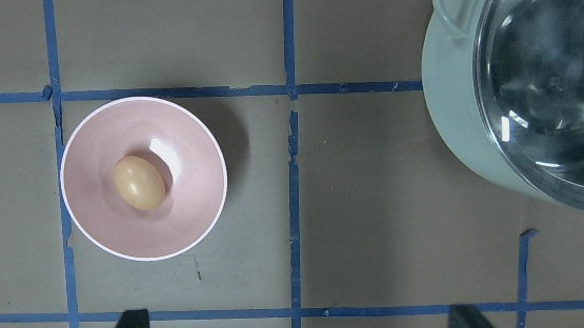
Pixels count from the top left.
How much jaw opening does the egg near (139, 181) require? Roughly is fine. Reply in plain English.
About 58 mm.
Estimate depth: the egg near (139, 181). Roughly is fine. Reply in plain English.
It's about 476 mm away.
